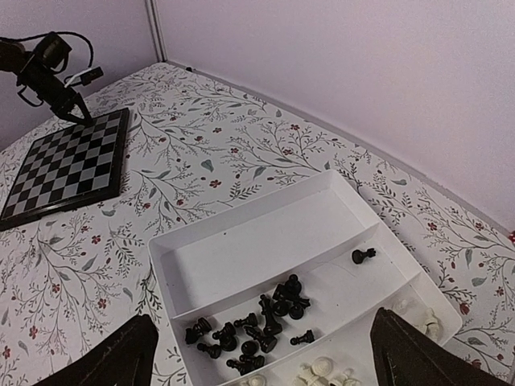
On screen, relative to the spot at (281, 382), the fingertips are higher.
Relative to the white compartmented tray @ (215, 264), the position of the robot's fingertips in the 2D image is lower.
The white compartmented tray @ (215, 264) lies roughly 23 centimeters from the fingertips.
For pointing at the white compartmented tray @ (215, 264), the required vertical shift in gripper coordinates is down.
